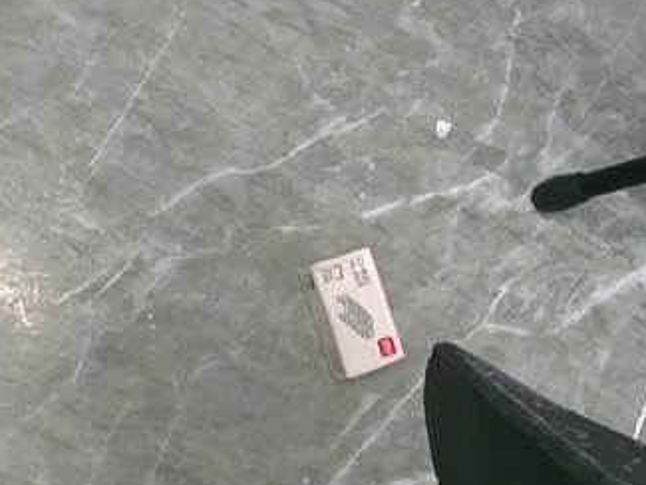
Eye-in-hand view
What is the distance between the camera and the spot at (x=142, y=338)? Looks like 325 millimetres.
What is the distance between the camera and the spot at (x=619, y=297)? Looks like 443 millimetres.
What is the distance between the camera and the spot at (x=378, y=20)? Looks like 406 millimetres.
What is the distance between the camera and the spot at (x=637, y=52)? Looks like 482 millimetres.
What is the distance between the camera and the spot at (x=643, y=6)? Looks like 490 millimetres.
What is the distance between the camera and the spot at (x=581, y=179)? Looks like 409 millimetres.
